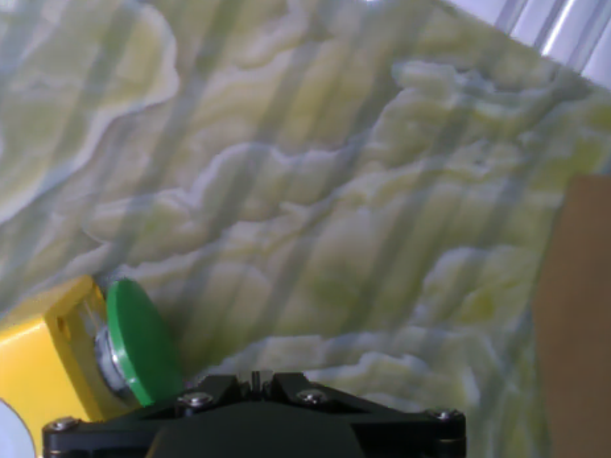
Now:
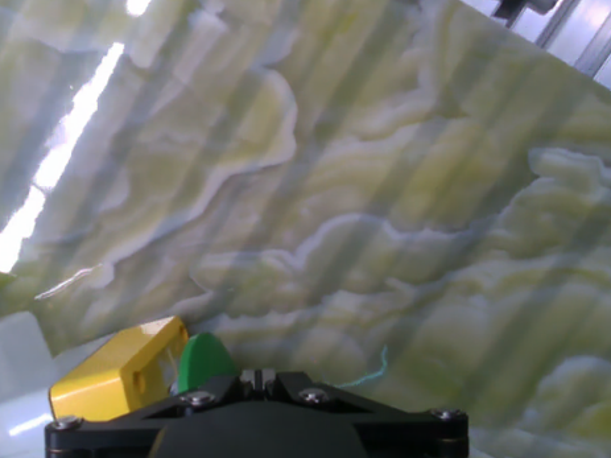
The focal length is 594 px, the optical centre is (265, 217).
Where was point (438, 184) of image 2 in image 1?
[316, 106]
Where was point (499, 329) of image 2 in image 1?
[385, 235]
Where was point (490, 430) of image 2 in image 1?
[388, 332]
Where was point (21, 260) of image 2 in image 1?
out of view
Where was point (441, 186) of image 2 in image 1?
[319, 108]
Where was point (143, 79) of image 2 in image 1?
[7, 23]
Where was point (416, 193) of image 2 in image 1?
[297, 117]
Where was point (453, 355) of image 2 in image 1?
[348, 267]
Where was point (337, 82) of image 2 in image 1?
[210, 16]
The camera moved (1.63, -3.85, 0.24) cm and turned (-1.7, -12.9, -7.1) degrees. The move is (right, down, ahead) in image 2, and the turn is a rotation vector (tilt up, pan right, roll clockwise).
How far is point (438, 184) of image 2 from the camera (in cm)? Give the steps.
Match in image 1: (316, 106)
Lens distortion: small
Corrected for the turn = (316, 106) rotated by (1.7, 12.9, 7.1) degrees = (472, 98)
Disparity in y = 98 − 184 = -86 px
Pixels from centre = 98 − 217 = -119 px
Depth = (focal length × move down − pixels from centre × move ahead) / disparity = (594 × (-3.85) − (-119) × 0.24) / (-86) = (-2286.9 − (-28.56)) / (-86) = -2258.34 / (-86) = 26.3 cm
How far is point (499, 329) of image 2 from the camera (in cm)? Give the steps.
Match in image 1: (385, 235)
Lens distortion: small
Corrected for the turn = (385, 235) rotated by (1.7, 12.9, 7.1) degrees = (531, 243)
Disparity in y = 243 − 329 = -86 px
Pixels from centre = 243 − 217 = 26 px
Depth = (focal length × move down − pixels from centre × move ahead) / disparity = (594 × (-3.85) − 26 × 0.24) / (-86) = (-2286.9 − 6.24) / (-86) = -2293.14 / (-86) = 26.7 cm
